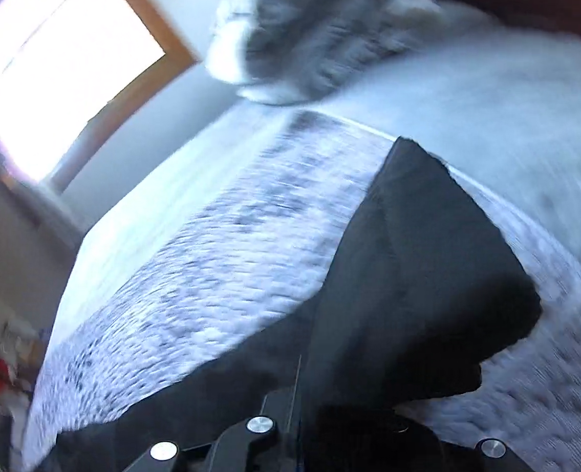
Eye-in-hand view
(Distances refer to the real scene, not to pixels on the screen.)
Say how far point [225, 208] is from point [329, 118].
27.9 cm
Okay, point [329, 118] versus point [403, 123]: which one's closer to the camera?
point [403, 123]
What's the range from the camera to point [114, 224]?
124.6 cm
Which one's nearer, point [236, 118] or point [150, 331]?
point [150, 331]
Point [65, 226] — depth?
192.4 cm
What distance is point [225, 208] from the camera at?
61.7 cm
